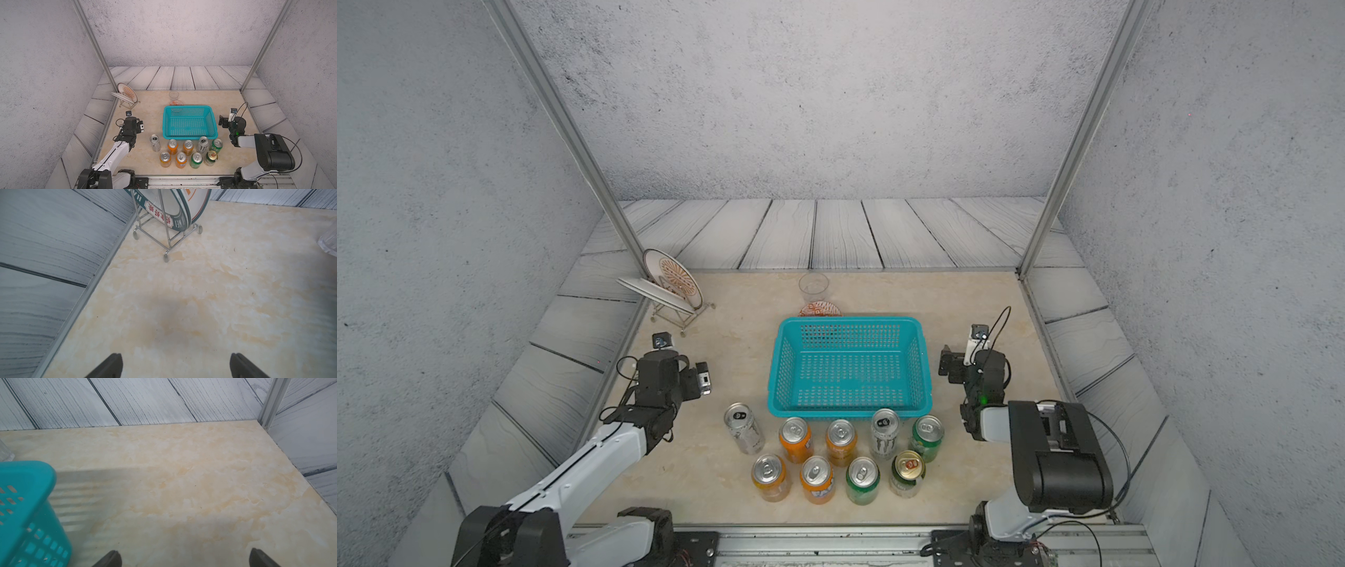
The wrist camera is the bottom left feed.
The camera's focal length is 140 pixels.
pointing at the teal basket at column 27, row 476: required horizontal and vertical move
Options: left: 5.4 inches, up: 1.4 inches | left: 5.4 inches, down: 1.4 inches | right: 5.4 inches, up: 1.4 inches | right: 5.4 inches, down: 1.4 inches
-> left: 5.4 inches, up: 1.4 inches
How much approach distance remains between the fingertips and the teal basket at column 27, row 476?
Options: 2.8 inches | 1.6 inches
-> 1.6 inches
